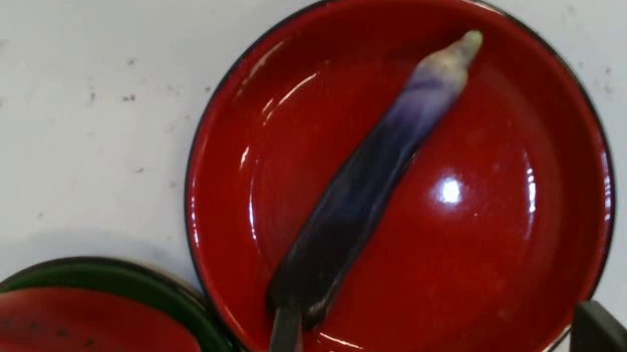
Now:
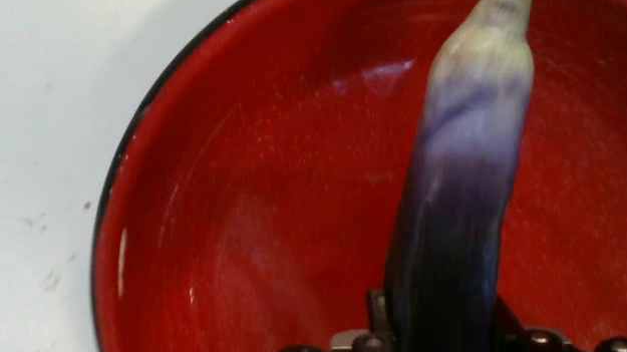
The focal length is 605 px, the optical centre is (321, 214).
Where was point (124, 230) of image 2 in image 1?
[227, 104]
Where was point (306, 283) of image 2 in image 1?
[318, 180]
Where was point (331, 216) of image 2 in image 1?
[348, 143]
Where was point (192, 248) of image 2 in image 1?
[259, 134]
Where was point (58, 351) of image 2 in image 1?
[157, 171]
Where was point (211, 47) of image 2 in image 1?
[313, 16]
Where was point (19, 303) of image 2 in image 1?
[145, 134]
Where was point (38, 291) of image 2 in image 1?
[159, 131]
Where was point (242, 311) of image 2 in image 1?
[274, 184]
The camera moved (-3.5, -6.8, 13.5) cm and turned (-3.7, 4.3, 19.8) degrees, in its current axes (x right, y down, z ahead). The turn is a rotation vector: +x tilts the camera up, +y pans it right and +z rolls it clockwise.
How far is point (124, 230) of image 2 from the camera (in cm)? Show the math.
Same point in image 1: (227, 104)
Lens distortion: small
Corrected for the turn = (227, 104) rotated by (3.7, -4.3, -19.8) degrees = (140, 109)
Parallax in y = 109 - 230 = -121 px
Pixels from centre = 109 - 214 = -105 px
Depth = (focal length × move down - pixels from centre × move ahead) / parallax = (605 × (-6.8) - (-105) × 13.5) / (-121) = (-4114 - (-1417.5)) / (-121) = -2696.5 / (-121) = 22.3 cm
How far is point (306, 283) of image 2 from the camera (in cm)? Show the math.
Same point in image 1: (318, 180)
Lens distortion: small
Corrected for the turn = (318, 180) rotated by (3.7, -4.3, -19.8) degrees = (255, 152)
Parallax in y = 152 - 283 = -131 px
Pixels from centre = 152 - 214 = -62 px
Depth = (focal length × move down - pixels from centre × move ahead) / parallax = (605 × (-6.8) - (-62) × 13.5) / (-131) = (-4114 - (-837)) / (-131) = -3277 / (-131) = 25.0 cm
